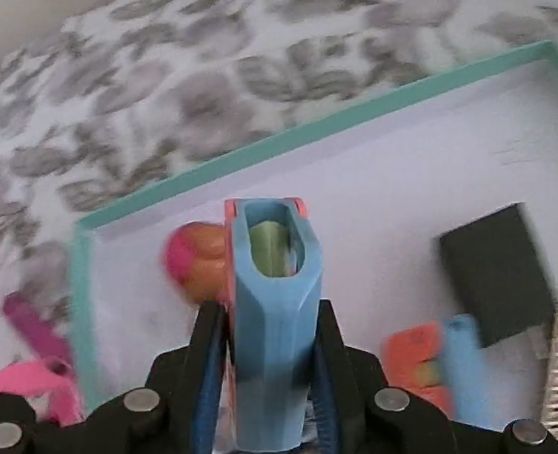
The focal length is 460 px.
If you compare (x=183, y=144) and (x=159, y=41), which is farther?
(x=159, y=41)

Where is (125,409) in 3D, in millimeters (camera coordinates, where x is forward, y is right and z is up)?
(75, -27, -33)

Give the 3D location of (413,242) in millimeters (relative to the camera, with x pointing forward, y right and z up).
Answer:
(214, 65, -8)

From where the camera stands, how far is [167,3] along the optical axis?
1.172 feet

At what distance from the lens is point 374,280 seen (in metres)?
0.213

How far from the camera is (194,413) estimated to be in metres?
0.079

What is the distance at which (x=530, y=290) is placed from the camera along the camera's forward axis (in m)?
0.163

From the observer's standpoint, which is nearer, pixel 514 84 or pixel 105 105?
pixel 514 84

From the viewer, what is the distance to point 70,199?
0.301 meters

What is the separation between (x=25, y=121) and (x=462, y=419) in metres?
0.402

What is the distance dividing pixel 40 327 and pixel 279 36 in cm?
25.3

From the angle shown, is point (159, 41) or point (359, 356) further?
point (159, 41)

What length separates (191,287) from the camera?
8.18 inches

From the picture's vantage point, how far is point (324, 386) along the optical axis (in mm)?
88

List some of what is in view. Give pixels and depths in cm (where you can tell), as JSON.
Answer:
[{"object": "pink band", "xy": [6, 383]}, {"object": "black box", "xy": [496, 279], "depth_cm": 16.8}]

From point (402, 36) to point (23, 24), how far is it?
427mm

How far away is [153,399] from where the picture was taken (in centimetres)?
7.8

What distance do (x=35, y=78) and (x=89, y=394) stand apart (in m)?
0.323
